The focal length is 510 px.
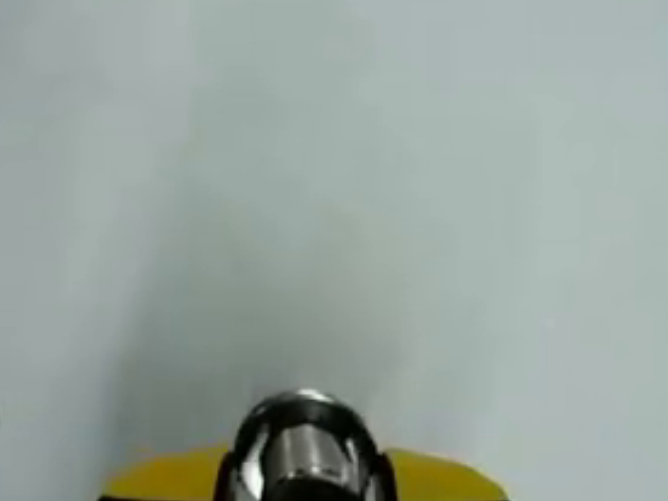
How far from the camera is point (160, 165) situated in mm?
153

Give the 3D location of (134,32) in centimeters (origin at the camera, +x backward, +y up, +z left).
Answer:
(-16.0, 7.7, 6.9)

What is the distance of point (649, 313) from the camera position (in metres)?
0.161

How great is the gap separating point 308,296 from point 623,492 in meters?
0.135

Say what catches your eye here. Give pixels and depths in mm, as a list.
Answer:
- large upright bolt [311,475]: 83 mm

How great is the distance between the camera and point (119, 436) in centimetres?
13.8

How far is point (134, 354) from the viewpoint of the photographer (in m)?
0.143

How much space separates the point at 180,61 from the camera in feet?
0.524

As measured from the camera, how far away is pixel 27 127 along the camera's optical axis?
15.1cm

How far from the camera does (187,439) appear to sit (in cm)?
14.0

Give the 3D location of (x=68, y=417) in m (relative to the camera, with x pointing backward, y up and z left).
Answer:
(-0.137, -0.052, 0.080)

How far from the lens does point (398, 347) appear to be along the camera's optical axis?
0.495 feet

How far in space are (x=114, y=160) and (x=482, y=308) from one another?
0.125 metres

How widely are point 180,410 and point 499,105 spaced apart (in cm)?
14.4

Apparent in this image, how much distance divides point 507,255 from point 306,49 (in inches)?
3.73

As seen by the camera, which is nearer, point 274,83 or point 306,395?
point 306,395

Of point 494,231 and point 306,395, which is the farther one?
point 494,231
